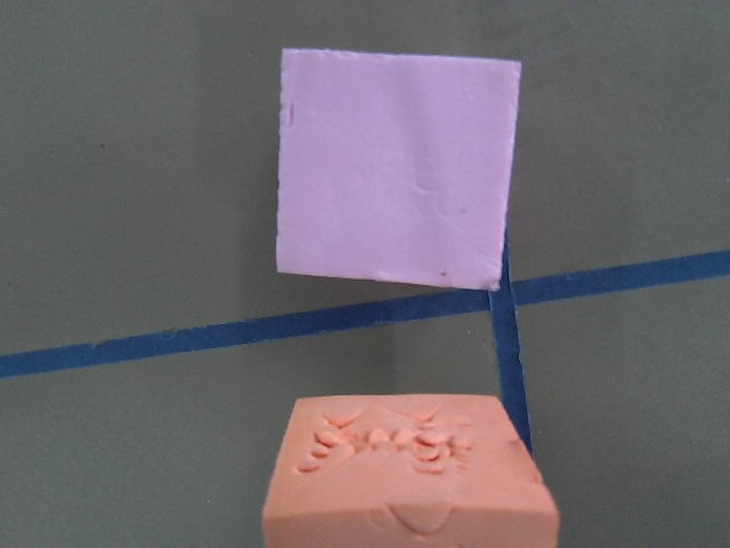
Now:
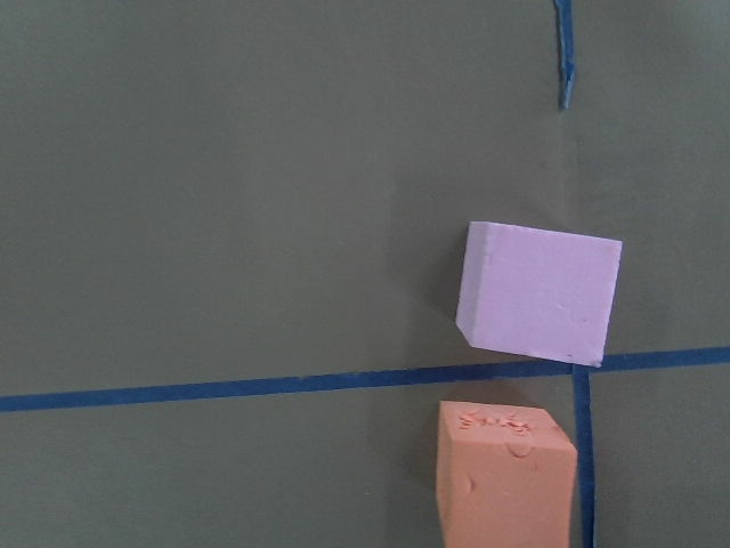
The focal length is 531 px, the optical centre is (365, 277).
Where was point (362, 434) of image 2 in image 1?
[192, 418]
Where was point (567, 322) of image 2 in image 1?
[435, 217]
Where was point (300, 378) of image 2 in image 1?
[94, 344]
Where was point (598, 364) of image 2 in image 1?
[494, 286]
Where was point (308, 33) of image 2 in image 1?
out of view
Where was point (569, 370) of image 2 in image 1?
[485, 304]
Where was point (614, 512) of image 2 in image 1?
[566, 505]
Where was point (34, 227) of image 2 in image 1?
out of view
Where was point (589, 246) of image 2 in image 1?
[461, 74]
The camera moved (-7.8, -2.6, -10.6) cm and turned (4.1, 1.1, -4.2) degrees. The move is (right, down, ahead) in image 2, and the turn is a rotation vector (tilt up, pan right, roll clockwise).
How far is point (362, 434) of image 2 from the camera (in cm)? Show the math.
Same point in image 1: (192, 418)
Lens distortion: small
Corrected for the turn = (192, 418) rotated by (-4.1, -1.1, 4.2) degrees = (165, 447)
Parallax in x = 165 − 362 = -197 px
Pixels from centre = 165 − 365 = -200 px
Depth = (focal length × move right − pixels from centre × move ahead) ÷ parallax = (531 × (-7.8) − (-200) × (-10.6)) ÷ (-197) = (-4141.8 − 2120) ÷ (-197) = -6261.8 ÷ (-197) = 31.8 cm
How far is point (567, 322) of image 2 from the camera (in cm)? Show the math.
Same point in image 1: (435, 217)
Lens distortion: small
Corrected for the turn = (435, 217) rotated by (-4.1, -1.1, 4.2) degrees = (427, 260)
Parallax in x = 427 − 567 = -140 px
Pixels from centre = 427 − 365 = 62 px
Depth = (focal length × move right − pixels from centre × move ahead) ÷ parallax = (531 × (-7.8) − 62 × (-10.6)) ÷ (-140) = (-4141.8 − (-657.2)) ÷ (-140) = -3484.6 ÷ (-140) = 24.9 cm
